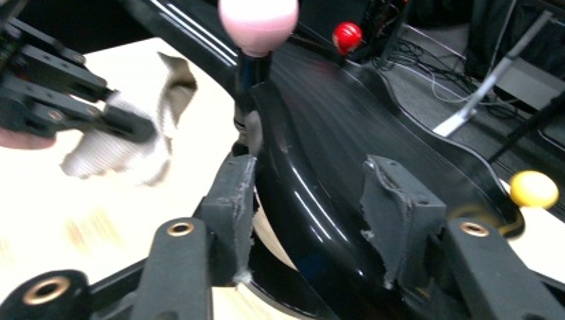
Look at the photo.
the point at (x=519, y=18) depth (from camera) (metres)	1.51
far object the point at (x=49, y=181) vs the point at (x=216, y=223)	point at (x=49, y=181)
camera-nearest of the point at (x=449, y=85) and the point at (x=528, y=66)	point at (x=528, y=66)
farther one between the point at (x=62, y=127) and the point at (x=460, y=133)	point at (x=460, y=133)
